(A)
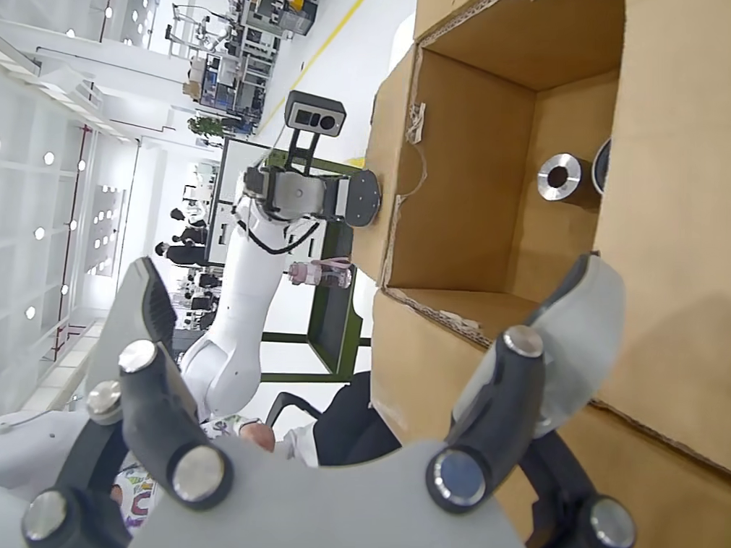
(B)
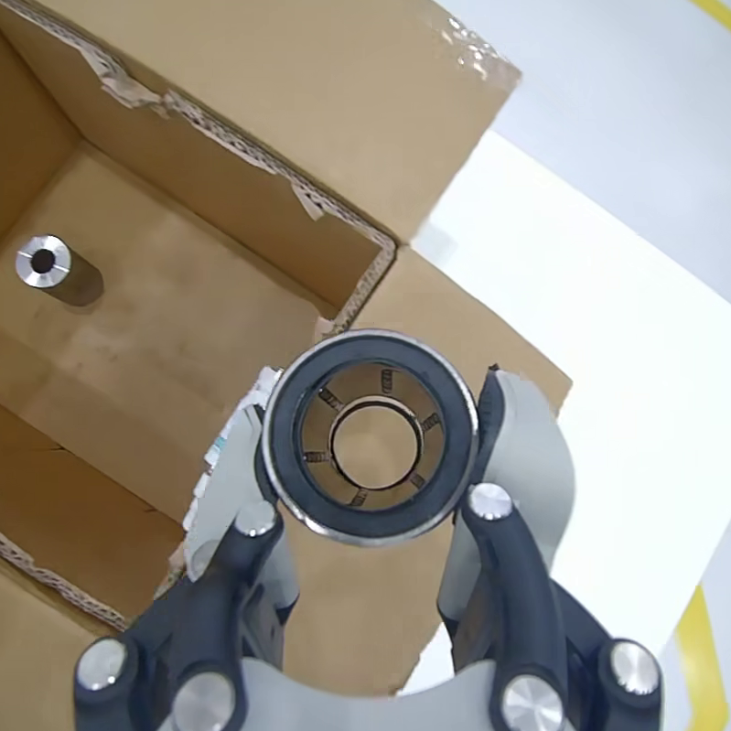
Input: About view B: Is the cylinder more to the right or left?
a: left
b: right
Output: a: left
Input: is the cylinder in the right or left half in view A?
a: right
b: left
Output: a: right
